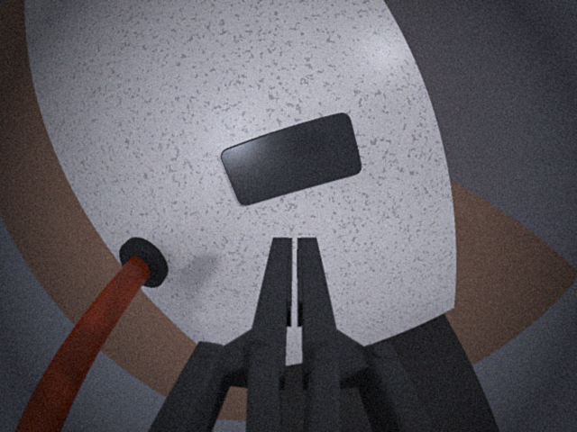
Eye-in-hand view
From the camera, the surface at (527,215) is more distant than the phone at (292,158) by 12 centimetres.
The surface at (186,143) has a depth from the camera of 24 centimetres.
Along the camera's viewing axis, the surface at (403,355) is 42 centimetres out.
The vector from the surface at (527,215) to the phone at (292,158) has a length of 63 centimetres.
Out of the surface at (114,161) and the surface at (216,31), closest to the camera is the surface at (216,31).
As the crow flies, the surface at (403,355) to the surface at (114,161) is 69 centimetres.
